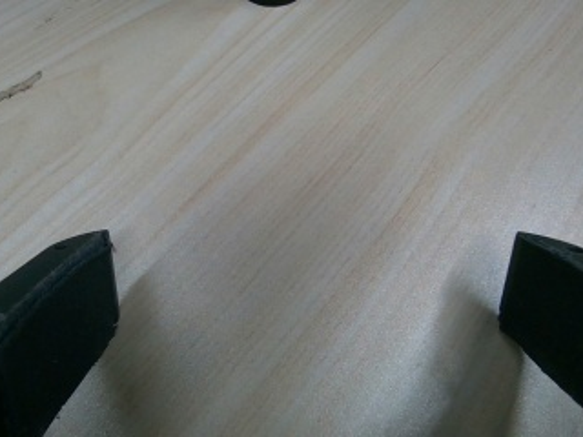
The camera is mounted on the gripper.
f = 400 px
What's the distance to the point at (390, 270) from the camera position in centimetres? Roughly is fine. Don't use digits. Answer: Eleven centimetres
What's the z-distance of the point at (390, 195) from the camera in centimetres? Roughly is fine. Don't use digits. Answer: Twelve centimetres
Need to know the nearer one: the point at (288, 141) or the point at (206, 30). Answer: The point at (288, 141)
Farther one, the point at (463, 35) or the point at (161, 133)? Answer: The point at (463, 35)
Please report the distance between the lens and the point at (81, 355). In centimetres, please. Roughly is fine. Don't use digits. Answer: Seven centimetres
